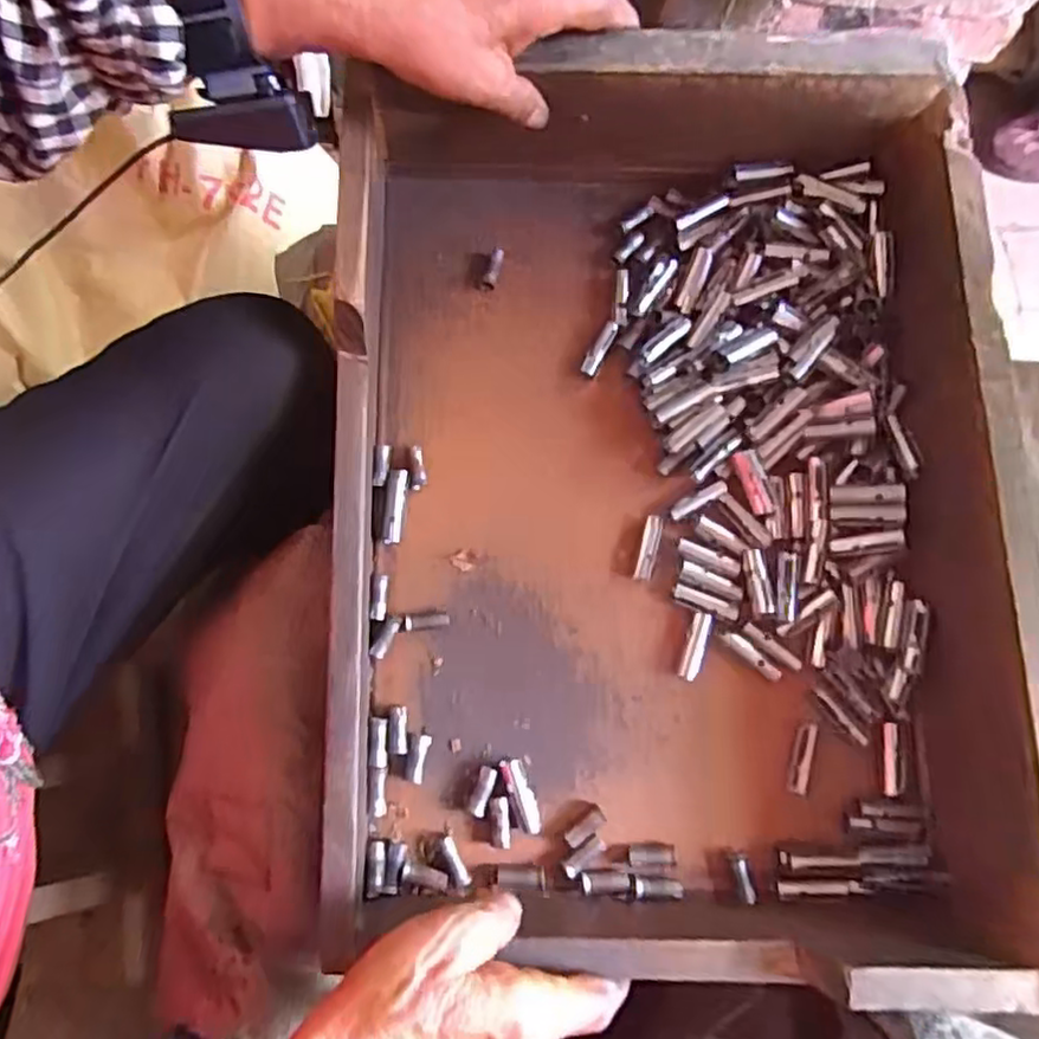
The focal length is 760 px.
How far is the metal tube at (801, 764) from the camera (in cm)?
41.3
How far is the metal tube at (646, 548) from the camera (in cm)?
43.6
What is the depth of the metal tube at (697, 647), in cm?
42.5
